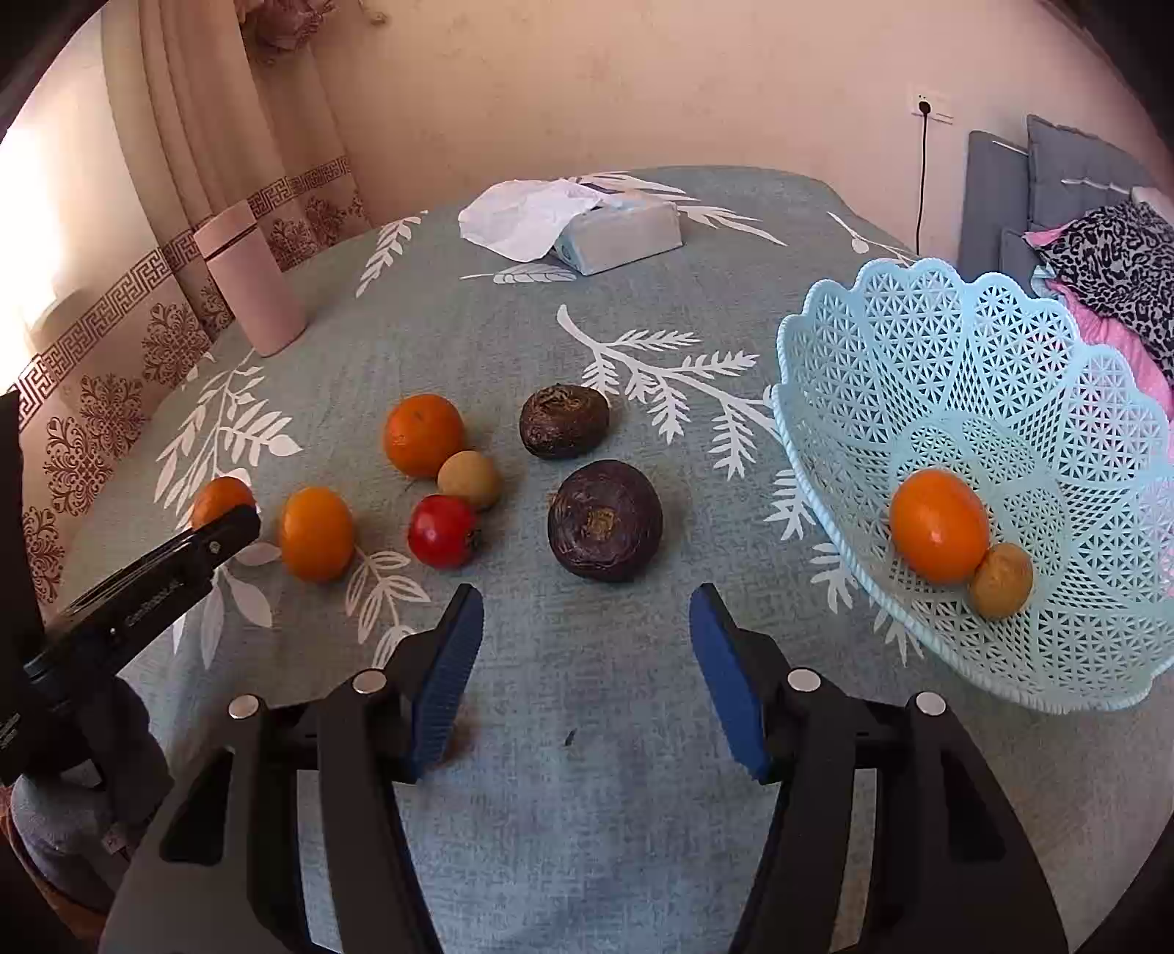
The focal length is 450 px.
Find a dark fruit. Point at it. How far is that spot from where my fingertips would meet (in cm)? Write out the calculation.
Where the fingertips would meet: pixel (585, 606), depth ~ 12.9 cm
Dark fruit: pixel (605, 518), depth ~ 15.0 cm
Forward = object depth - fingertip depth = 15.0 - 12.9 = 2.1 cm
Right of the fingertips ~ 0.7 cm
Down from the fingertips ~ -2.5 cm
Straight-line distance = sqrt(forward**2 + right**2 + down**2) = sqrt(2.1**2 + 0.7**2 + (-2.5)**2) = 3.3 cm
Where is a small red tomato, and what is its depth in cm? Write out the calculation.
Location: (442, 531)
Opposite edges: (442, 494), (442, 568)
Size in the image = 568 - 494 = 74 px
True size ~ 2.8 cm
Depth = focal length * true size / size in the image = 450 * 2.8 / 74 = 17.0 cm
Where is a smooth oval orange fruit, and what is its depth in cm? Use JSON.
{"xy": [939, 528], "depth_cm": 11.1}
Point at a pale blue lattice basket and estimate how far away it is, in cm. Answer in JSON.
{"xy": [910, 369], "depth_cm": 17.3}
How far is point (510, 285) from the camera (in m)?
0.316
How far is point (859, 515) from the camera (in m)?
0.141
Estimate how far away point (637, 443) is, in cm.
19.7
